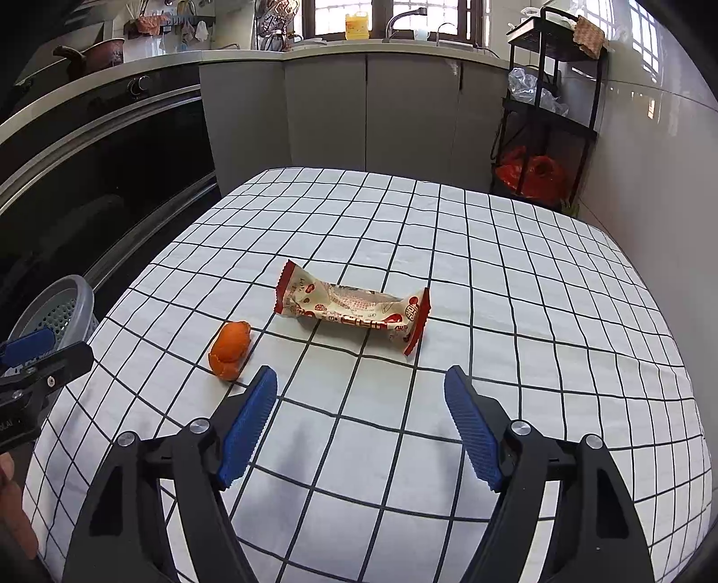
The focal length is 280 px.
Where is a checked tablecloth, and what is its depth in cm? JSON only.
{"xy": [515, 278], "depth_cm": 24.7}
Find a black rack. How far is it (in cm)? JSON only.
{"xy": [549, 118], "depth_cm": 45.2}
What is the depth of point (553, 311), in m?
0.215
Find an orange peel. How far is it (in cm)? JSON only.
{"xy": [230, 344], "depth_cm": 17.1}
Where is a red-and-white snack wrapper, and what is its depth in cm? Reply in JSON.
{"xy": [355, 312], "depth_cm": 19.6}
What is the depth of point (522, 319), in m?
0.209
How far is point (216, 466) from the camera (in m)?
0.058
